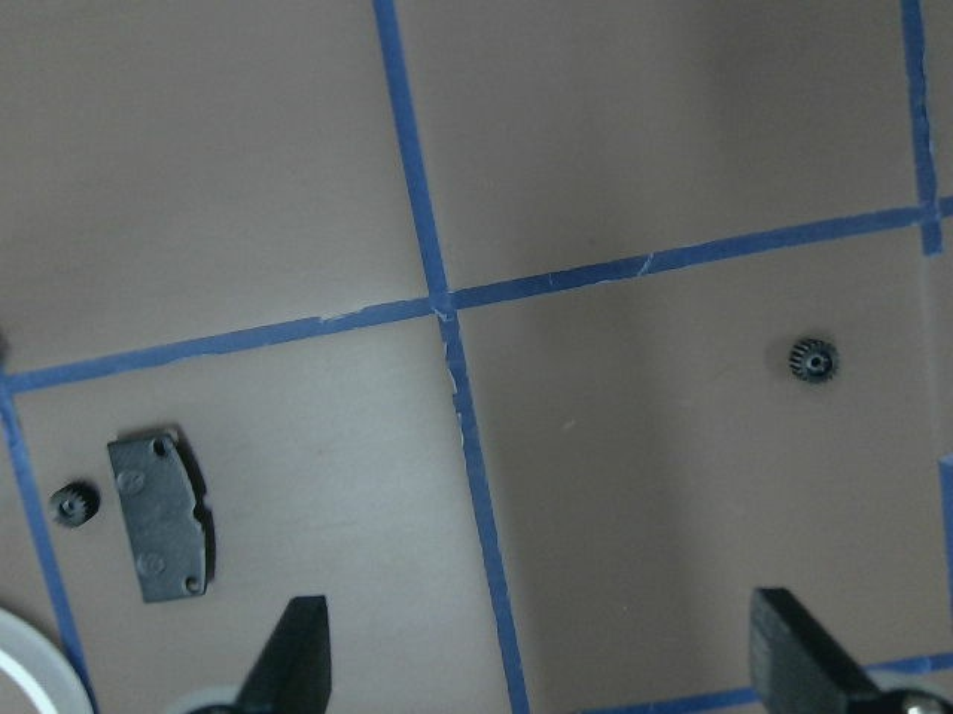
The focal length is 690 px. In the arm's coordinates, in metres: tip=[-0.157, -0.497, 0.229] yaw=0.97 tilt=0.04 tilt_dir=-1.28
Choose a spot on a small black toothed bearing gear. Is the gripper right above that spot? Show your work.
Small black toothed bearing gear: pixel (812, 360)
Where the gripper would land: (517, 413)
Gap right in the image ≈ 0.149 m
Gap up in the image ≈ 0.025 m
Image right, in the arm's axes = (cos(yaw), sin(yaw)) = (cos(0.97), sin(0.97)) = (0.565, 0.825)
Image up, in the arm's axes = (-sin(yaw), cos(yaw)) = (-0.825, 0.565)
Move = gap right × image right + gap up × image up = 0.149 × (0.565, 0.825) + 0.025 × (-0.825, 0.565) = (0.064, 0.137) m
New position = tip + move = (-0.157, -0.497) + (0.064, 0.137) = (-0.093, -0.360) m
Distance to move = √(0.064² + 0.137²) = 0.151 m
Lined up (within 0.02 m)? 0.151 ≥ 0.02, so no
